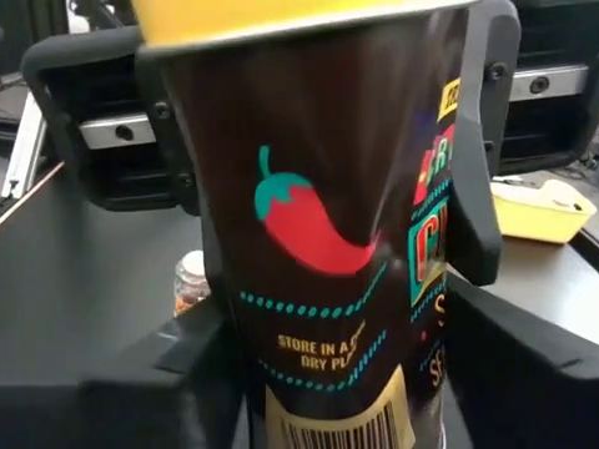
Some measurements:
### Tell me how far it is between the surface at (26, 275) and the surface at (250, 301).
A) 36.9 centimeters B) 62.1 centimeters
A

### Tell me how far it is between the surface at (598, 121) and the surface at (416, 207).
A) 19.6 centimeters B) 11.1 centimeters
B

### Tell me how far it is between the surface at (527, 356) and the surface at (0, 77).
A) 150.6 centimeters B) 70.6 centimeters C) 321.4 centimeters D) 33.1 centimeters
C

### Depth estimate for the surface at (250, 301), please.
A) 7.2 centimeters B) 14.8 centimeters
A

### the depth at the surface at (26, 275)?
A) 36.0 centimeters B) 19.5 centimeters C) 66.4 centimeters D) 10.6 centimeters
A

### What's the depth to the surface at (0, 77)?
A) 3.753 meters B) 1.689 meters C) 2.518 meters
C

